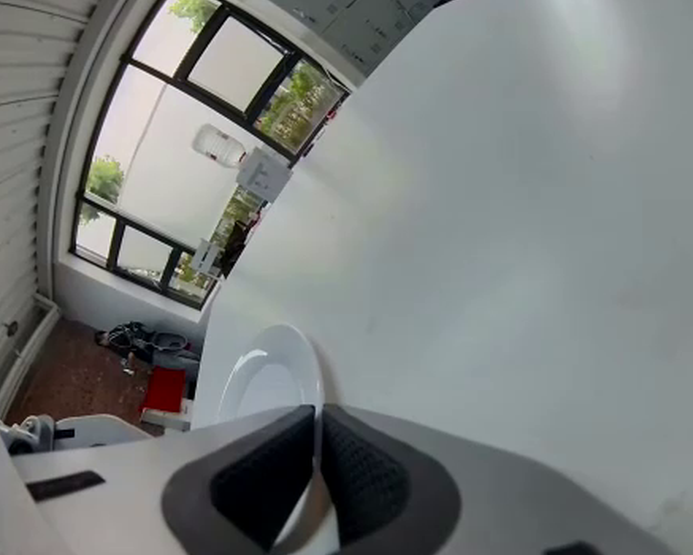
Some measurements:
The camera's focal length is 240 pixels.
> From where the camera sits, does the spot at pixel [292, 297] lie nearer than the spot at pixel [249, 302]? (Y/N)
Y
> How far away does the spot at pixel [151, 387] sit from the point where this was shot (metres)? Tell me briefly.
That's 2.33 m.
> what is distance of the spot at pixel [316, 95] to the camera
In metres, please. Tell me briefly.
Estimated at 2.26 m.
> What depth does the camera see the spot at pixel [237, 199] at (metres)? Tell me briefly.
I'd say 2.61 m.
